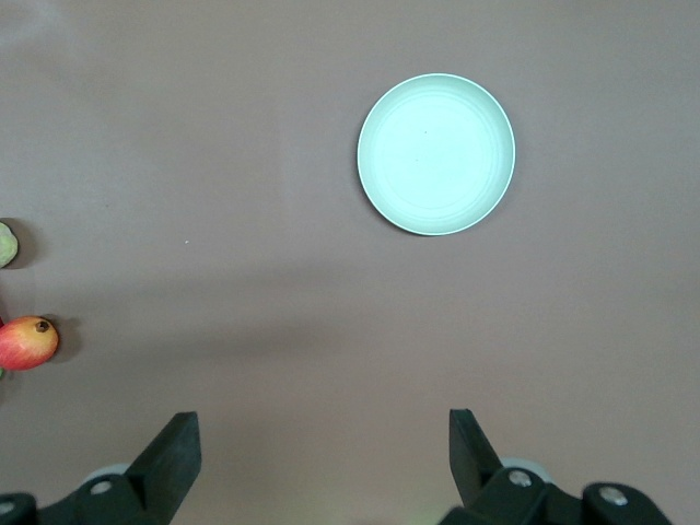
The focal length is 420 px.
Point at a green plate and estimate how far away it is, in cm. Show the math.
Pixel: (436, 153)
Edges: (435, 73), (435, 235)
Size in pixels = 235 − 73 = 162 px
Real size ≈ 22.8 cm
Depth = focal length × real size / size in pixels = 420 × 22.8 / 162 = 59.1 cm
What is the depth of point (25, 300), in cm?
65.0
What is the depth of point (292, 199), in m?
0.629
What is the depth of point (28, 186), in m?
0.626
